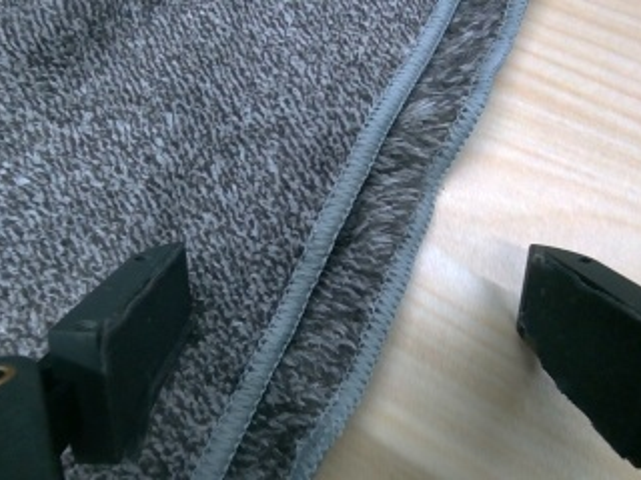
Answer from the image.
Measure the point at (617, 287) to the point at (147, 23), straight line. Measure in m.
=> 0.150 metres
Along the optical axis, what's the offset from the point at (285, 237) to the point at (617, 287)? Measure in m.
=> -0.047 metres
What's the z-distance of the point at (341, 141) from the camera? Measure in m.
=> 0.130 metres
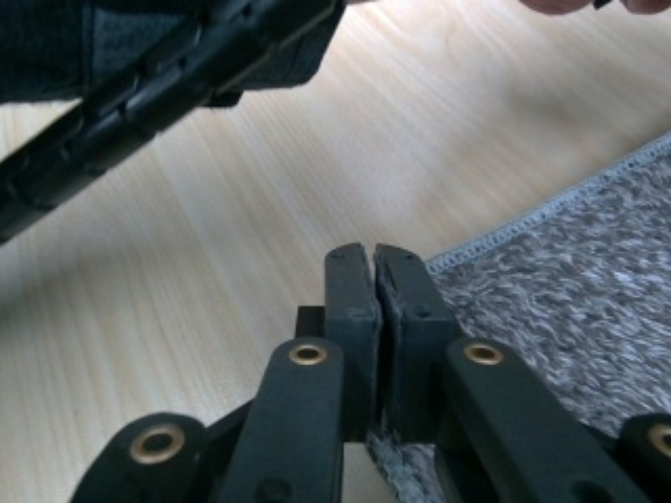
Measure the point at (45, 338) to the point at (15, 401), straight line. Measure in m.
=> 0.019 metres
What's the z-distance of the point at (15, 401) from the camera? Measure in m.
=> 0.129 metres
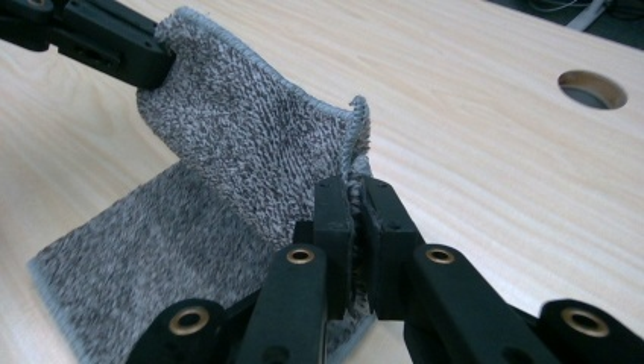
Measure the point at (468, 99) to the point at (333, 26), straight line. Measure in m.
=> 0.148 metres
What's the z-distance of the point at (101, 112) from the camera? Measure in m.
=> 0.252 metres
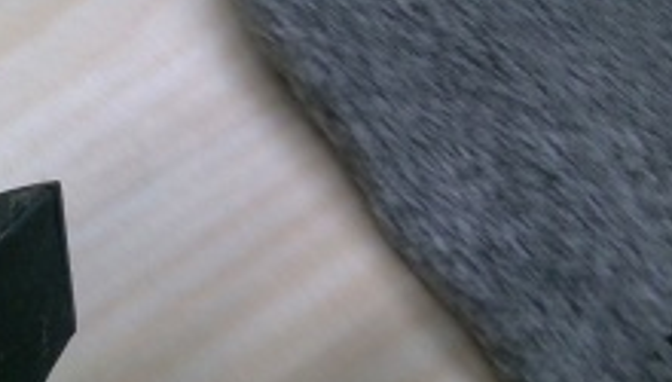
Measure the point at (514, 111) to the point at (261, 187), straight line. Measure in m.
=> 0.060 metres
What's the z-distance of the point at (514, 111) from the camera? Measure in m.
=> 0.152 metres
